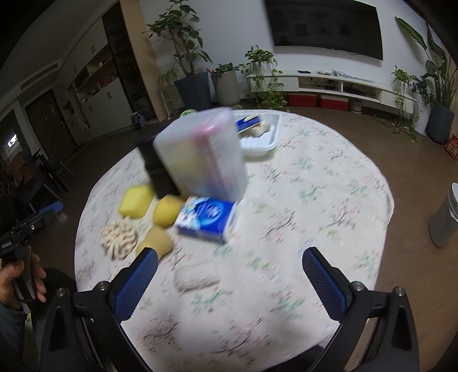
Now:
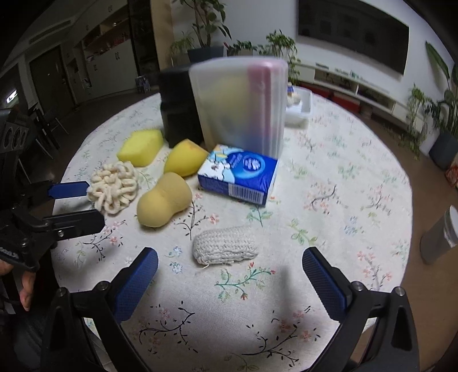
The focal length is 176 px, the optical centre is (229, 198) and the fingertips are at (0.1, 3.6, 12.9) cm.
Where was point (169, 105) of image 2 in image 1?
[149, 167]
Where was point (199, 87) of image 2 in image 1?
[163, 154]
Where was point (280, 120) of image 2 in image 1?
[232, 167]
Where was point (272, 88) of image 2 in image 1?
[215, 148]
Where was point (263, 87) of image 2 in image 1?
[206, 150]
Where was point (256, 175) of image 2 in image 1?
[215, 220]
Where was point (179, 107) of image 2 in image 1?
[157, 168]
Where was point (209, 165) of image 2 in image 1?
[181, 217]
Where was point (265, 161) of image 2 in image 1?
[223, 206]
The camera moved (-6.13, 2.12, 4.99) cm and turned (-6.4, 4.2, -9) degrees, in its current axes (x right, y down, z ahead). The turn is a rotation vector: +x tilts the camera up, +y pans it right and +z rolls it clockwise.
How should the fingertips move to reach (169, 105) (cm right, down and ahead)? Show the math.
Same point in image 1: (149, 167)
Lens distortion: large, but it mostly cancels out here
Corrected for the turn = (149, 167) rotated by (6.4, -4.2, 9) degrees = (138, 131)
Parallax in x = 138 - 169 = -31 px
Pixels from centre = 138 - 229 = -91 px
Depth = (focal length × move right - pixels from centre × move ahead) / parallax = (176 × (-6.13) - (-91) × 4.99) / (-31) = (-1078.88 - (-454.09)) / (-31) = -624.79 / (-31) = 20.2 cm
Right of the camera ≈ -8.1 cm
Down from the camera ≈ -12.5 cm
From the fingertips = (right, down, depth) - fingertips = (-8.1, -12.5, 20.2) - (0.1, 3.6, 12.9) = (-8.2, -16.1, 7.3) cm
Would the fingertips close on that exact spot? no
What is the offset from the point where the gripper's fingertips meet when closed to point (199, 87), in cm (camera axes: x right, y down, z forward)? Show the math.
Same point in image 1: (163, 154)
Lens distortion: large, but it mostly cancels out here
Corrected for the turn = (163, 154) rotated by (6.4, -4.2, 9) degrees = (155, 119)
Parallax in x = 155 - 199 = -44 px
Pixels from centre = 155 - 229 = -74 px
Depth = (focal length × move right - pixels from centre × move ahead) / parallax = (176 × (-6.13) - (-74) × 4.99) / (-44) = (-1078.88 - (-369.26)) / (-44) = -709.62 / (-44) = 16.1 cm
Right of the camera ≈ -3.3 cm
Down from the camera ≈ -12.0 cm
From the fingertips = (right, down, depth) - fingertips = (-3.3, -12.0, 16.1) - (0.1, 3.6, 12.9) = (-3.4, -15.6, 3.2) cm
Would the fingertips close on that exact spot? no
